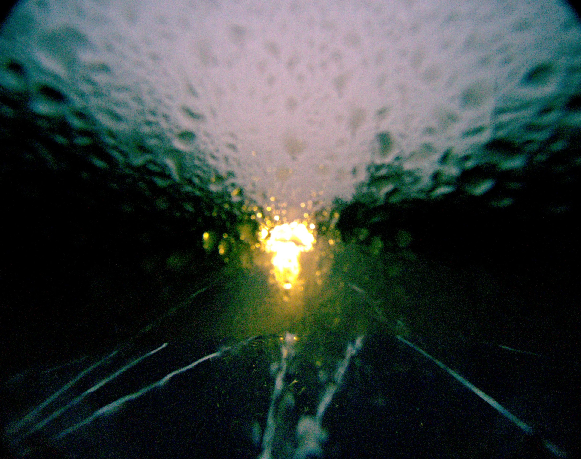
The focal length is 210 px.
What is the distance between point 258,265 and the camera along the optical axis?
31.0 ft

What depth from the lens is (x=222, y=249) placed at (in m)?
25.2

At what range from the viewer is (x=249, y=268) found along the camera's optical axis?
8.92m

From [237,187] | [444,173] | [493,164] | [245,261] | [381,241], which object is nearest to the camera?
[245,261]

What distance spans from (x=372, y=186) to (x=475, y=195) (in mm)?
18291

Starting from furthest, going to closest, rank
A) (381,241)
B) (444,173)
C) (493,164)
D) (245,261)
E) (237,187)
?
(237,187), (381,241), (444,173), (493,164), (245,261)

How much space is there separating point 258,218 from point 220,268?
137ft

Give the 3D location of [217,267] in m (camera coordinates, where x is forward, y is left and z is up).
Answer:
(9.13, 3.18, -1.64)

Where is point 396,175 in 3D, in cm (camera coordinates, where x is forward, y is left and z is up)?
(2961, -1484, 758)

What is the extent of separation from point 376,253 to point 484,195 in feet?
21.8

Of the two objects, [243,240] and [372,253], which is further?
[243,240]

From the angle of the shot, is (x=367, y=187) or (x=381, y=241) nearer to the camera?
(x=381, y=241)

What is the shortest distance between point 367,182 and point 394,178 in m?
3.95

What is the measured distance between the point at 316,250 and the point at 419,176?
26.1 metres

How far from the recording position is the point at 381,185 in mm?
31306

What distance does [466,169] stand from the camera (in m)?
12.5

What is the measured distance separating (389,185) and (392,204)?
6.09m

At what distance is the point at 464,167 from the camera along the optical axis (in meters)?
13.0

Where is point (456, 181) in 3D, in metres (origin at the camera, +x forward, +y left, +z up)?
(13.17, -10.40, 2.98)

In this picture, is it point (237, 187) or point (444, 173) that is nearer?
point (444, 173)

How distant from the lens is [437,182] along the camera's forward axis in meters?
14.7

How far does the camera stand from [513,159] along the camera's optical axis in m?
10.6

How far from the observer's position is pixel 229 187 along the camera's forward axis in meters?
62.4
